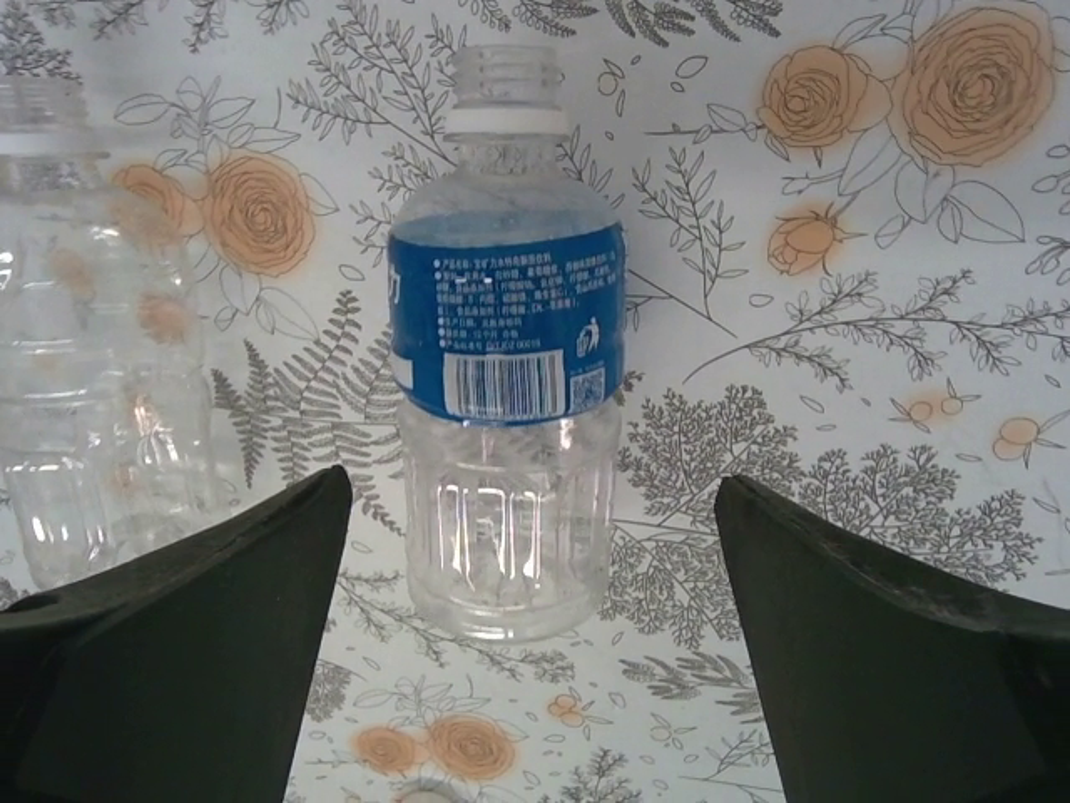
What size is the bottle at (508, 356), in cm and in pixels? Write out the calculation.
Real size ≈ 21.1 cm
Edge pixels: (498, 48), (518, 639)
Size in the image = sqrt((518 - 498)^2 + (639 - 48)^2) = 591 px
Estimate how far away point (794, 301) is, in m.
0.20
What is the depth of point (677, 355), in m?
0.21
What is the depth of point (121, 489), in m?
0.26
